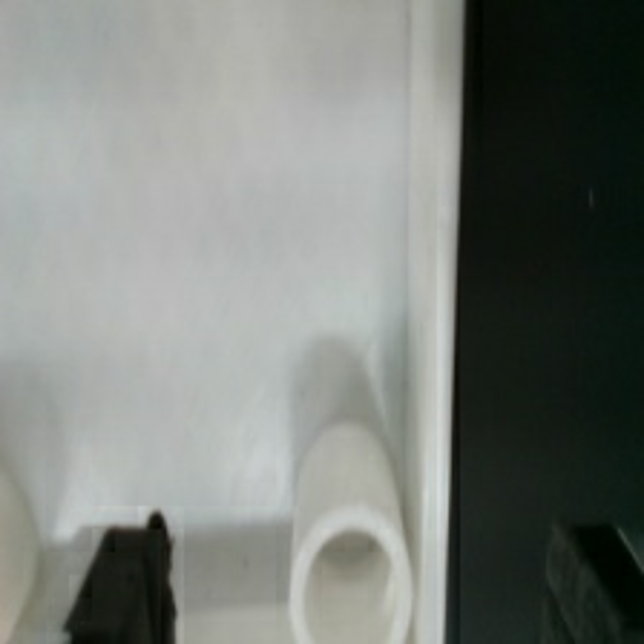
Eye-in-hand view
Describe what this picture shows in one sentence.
A slightly blurry close-up from a gripper's camera shows a white hollow tube standing up from a pale surface near its raised white edge, with a dark area to the right and dark gripper fingers at the bottom.
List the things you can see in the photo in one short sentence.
A white hollow tube, a white surface with a raised edge, a dark area, part of a rounded white object and two dark gripper fingers.
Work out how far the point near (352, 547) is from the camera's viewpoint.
Approx. 15.2 centimeters
